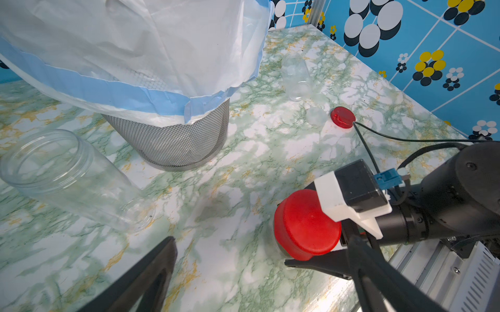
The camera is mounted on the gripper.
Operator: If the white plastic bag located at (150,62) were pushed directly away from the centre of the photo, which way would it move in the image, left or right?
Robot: Left
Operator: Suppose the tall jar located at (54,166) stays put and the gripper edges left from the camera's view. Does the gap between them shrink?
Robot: Yes
